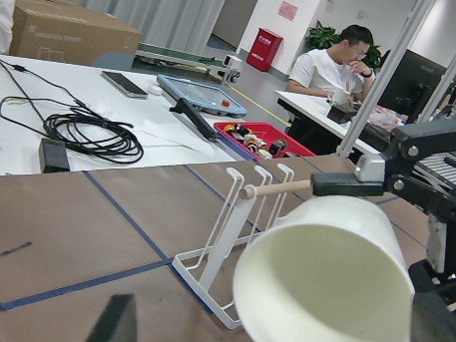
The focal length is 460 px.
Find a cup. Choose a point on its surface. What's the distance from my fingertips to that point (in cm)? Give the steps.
Where the fingertips would meet: pixel (278, 303), depth ≈ 16.0 cm
Cup: pixel (323, 287), depth ≈ 25.2 cm
Ahead = object depth - fingertip depth = 25.2 - 16.0 = 9.2 cm
Right of the fingertips ≈ 3.2 cm
Down from the fingertips ≈ 2.4 cm
Straight-line distance = √(ahead² + right² + down²) = √(9.2² + 3.2² + 2.4²) = 10.0 cm
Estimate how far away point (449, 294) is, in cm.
26.9
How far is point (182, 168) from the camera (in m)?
0.956
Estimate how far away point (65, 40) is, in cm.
296.2
